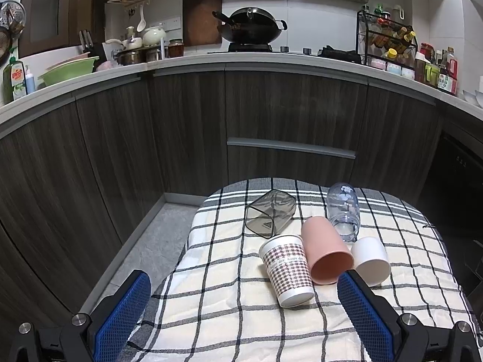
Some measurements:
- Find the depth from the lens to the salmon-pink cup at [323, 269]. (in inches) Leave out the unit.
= 13.7
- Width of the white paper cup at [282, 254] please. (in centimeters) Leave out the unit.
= 5.8
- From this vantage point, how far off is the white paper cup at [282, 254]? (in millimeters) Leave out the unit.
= 317
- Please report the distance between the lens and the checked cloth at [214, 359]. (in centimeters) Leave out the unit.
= 24.4
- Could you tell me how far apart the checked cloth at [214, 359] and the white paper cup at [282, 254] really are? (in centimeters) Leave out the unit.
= 17.5
